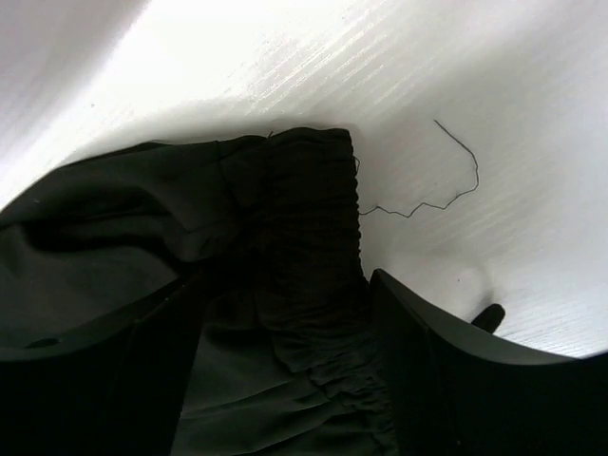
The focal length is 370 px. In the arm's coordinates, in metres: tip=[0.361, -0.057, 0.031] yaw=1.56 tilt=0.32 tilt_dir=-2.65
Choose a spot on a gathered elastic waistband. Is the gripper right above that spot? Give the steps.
Gathered elastic waistband: at (304, 209)
Spot straight below the gripper: (288, 274)
Offset right in the image ~ 0.005 m
Offset up in the image ~ 0.027 m
Image right, in the arm's axes = (cos(yaw), sin(yaw)) = (cos(1.56), sin(1.56)) = (0.011, 1.000)
Image up, in the arm's axes = (-sin(yaw), cos(yaw)) = (-1.000, 0.011)
Move = offset right * image right + offset up * image up = 0.005 * (0.011, 1.000) + 0.027 * (-1.000, 0.011) = (-0.027, 0.005) m
New position = tip + move = (0.361, -0.057) + (-0.027, 0.005) = (0.334, -0.052) m
Length of the move = sqrt((-0.027)**2 + 0.005**2) = 0.027 m
Lined up (within 0.02 m)? 0.027 >= 0.02, so no
